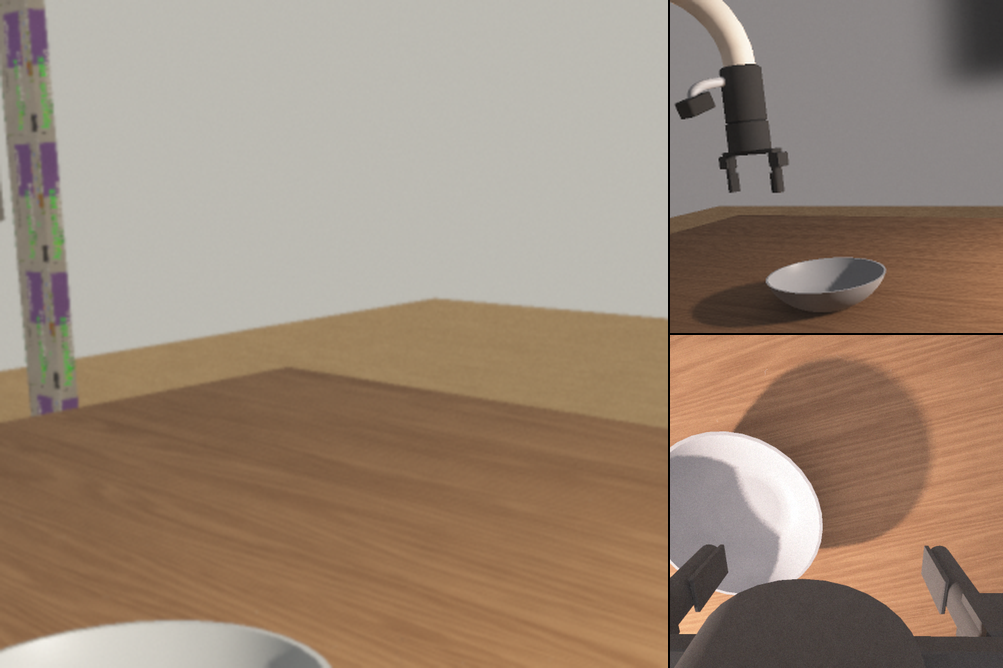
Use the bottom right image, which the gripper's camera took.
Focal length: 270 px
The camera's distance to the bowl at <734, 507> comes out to 29.5 cm.
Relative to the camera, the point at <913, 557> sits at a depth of 31.1 cm.
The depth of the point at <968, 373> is 24.4 cm.
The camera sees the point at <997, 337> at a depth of 23.3 cm.
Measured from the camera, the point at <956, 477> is 27.7 cm away.
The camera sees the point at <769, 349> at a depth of 24.5 cm.
